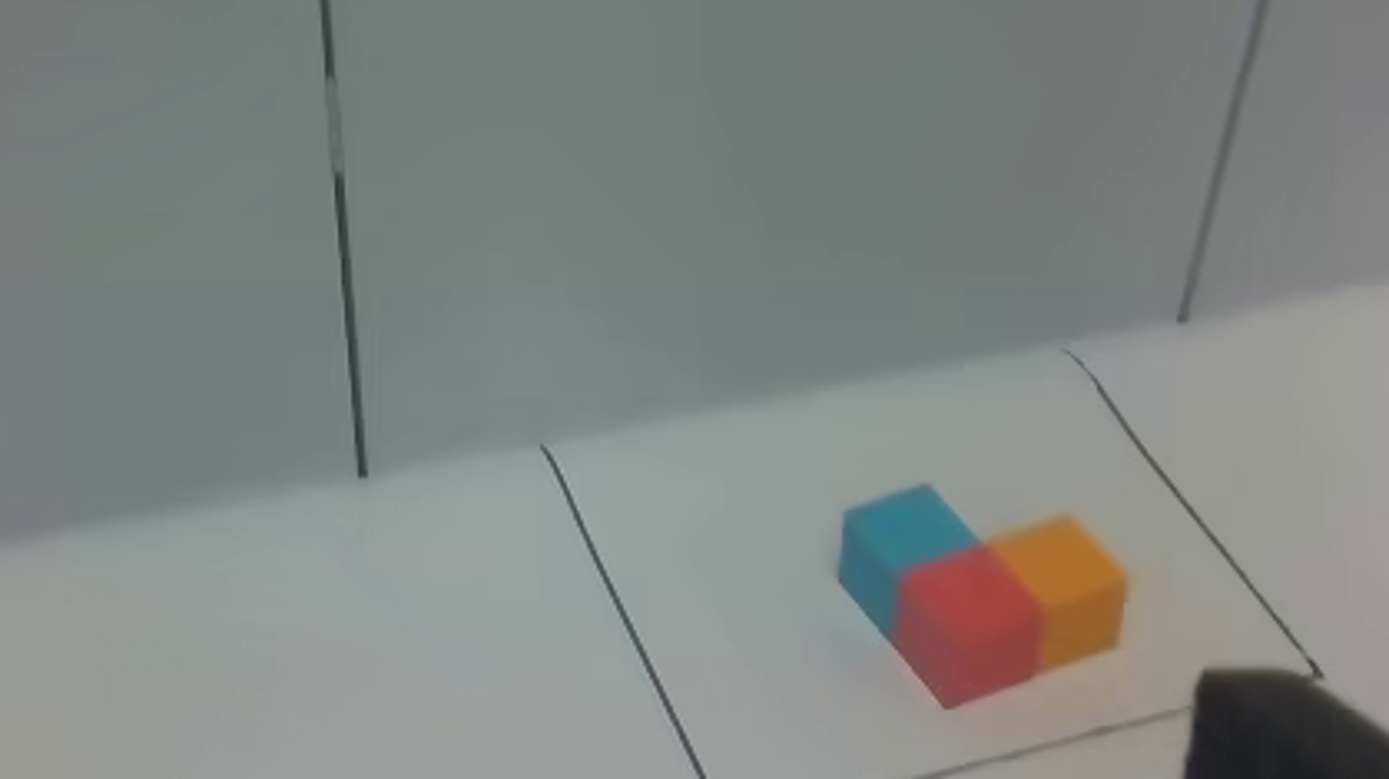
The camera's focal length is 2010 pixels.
Let's figure out how wide the red cube at column 969, row 614 is. Give it in inches. No need to be exact. Don't use digits.
Two inches.

